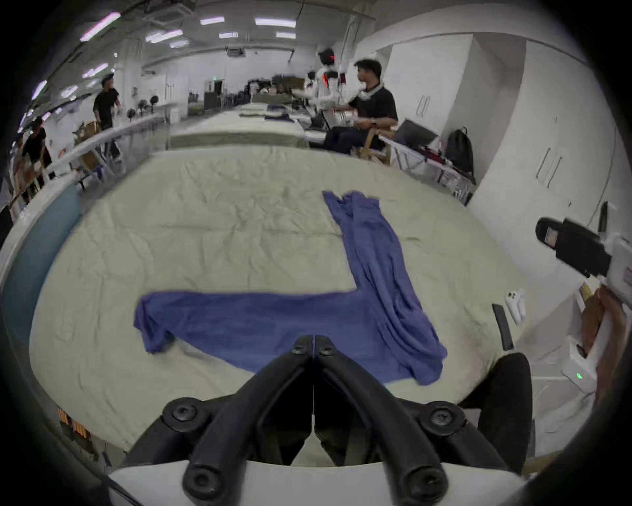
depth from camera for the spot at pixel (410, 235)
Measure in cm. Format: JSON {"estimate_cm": 54.3}
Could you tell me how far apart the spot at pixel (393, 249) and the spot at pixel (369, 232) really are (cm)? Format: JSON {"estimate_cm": 8.0}
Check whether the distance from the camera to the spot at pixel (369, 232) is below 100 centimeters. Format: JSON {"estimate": true}
